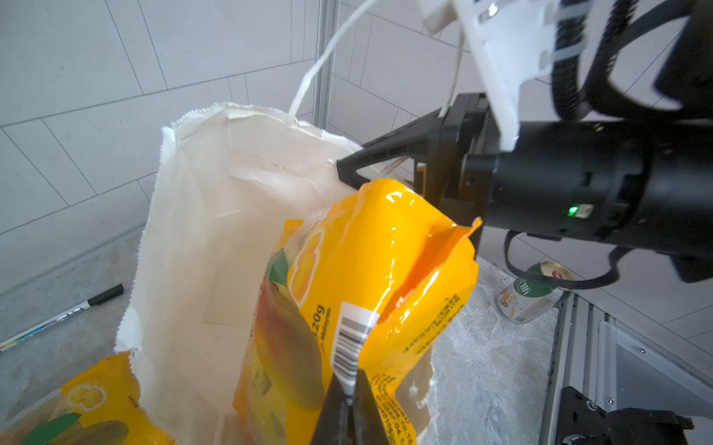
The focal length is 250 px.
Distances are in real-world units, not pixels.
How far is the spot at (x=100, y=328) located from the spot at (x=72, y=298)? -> 7.2 centimeters
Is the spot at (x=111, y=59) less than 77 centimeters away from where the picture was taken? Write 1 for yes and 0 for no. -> 1
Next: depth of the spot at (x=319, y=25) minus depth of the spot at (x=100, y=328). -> 22.2 centimeters
